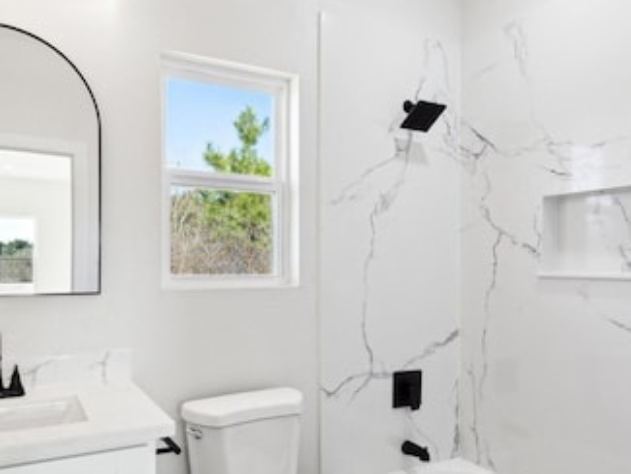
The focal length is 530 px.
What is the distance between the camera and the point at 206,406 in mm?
1771

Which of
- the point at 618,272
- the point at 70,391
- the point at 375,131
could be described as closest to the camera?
the point at 70,391

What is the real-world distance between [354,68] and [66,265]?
1392mm

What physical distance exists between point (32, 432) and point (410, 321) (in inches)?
63.6

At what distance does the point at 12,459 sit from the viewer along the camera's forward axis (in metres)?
1.12

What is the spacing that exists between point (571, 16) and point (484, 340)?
4.42 feet

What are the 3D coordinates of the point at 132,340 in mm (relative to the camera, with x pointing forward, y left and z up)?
(1781, 634, -362)

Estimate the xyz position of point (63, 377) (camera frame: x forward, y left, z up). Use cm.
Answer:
(165, 82, -46)

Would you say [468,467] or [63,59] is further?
[468,467]

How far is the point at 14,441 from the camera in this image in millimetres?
1133

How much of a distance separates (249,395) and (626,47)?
1791 millimetres

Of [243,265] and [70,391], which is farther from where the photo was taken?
[243,265]

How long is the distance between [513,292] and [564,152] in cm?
59

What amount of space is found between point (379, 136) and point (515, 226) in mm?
682

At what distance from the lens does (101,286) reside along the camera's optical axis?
5.69 feet

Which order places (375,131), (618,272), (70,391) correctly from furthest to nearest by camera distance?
(375,131), (618,272), (70,391)

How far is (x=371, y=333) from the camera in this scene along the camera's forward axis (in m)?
2.28

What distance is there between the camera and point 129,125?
1820 millimetres

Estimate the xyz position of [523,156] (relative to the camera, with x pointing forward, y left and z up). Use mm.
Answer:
(2281, -847, 324)

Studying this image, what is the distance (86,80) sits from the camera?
5.72 feet

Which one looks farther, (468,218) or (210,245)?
(468,218)

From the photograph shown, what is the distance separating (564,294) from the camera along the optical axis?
2.10m

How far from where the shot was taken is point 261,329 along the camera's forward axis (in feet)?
6.69
